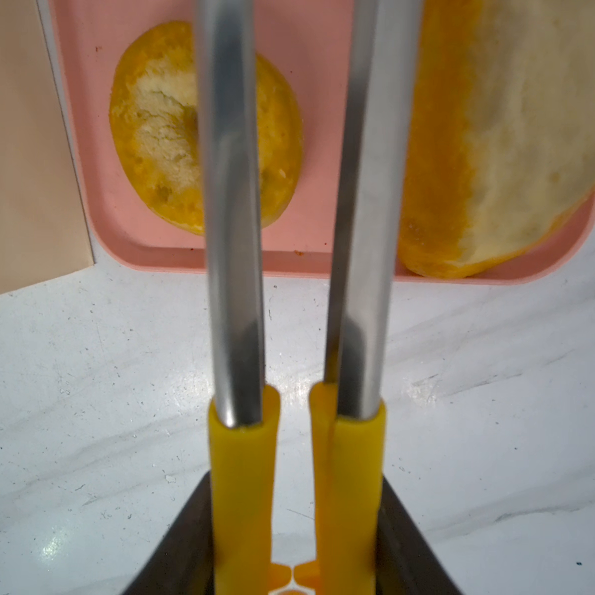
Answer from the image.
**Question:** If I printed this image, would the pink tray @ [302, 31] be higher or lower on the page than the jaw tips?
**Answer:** higher

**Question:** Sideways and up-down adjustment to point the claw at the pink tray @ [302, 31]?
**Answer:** 0.1 inches right, 4.9 inches up

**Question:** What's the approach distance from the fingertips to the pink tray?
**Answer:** 5.4 inches

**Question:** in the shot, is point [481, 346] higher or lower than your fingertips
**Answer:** higher

